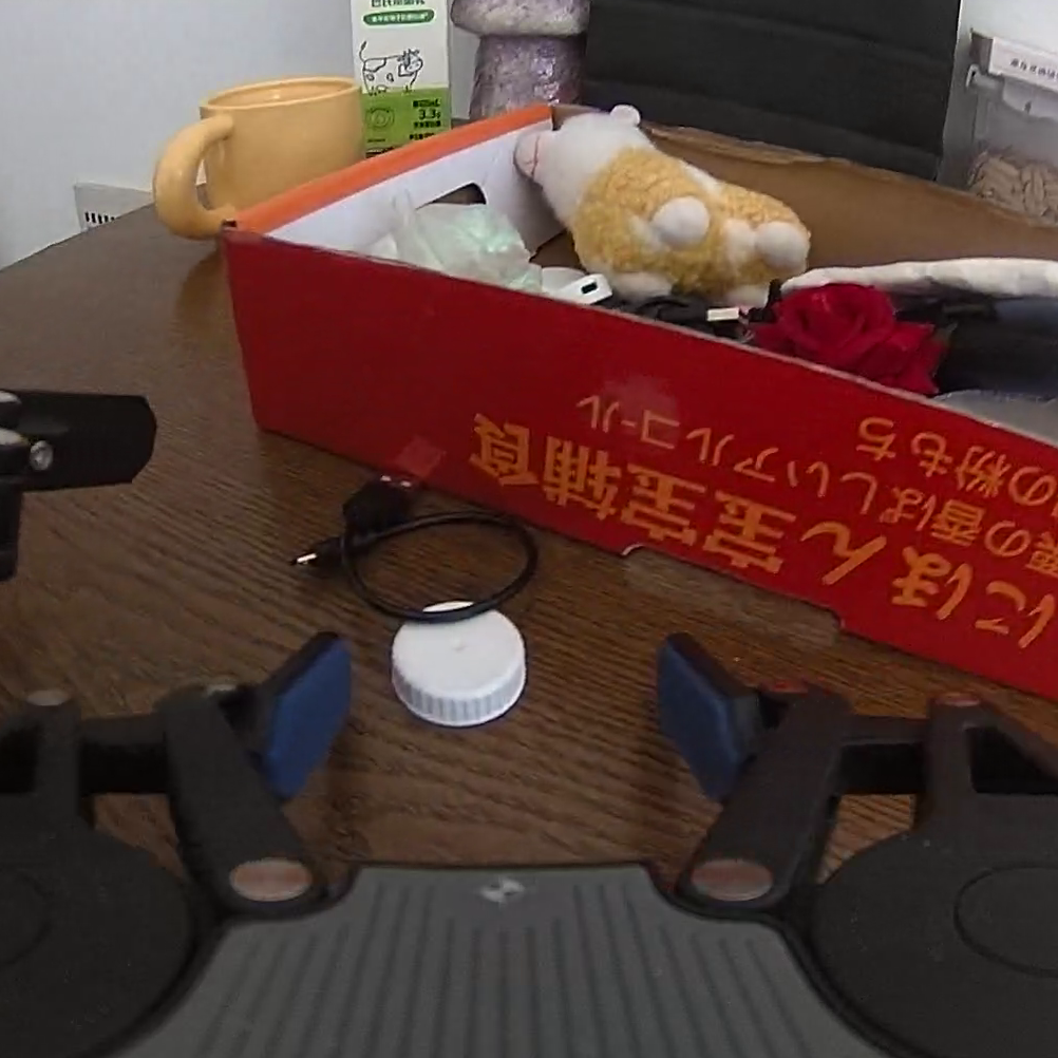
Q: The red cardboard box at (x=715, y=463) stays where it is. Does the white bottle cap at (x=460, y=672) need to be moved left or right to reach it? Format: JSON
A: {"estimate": "right"}
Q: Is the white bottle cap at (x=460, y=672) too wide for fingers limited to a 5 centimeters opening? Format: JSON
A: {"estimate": false}
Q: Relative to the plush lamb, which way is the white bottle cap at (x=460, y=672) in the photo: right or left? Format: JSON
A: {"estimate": "left"}
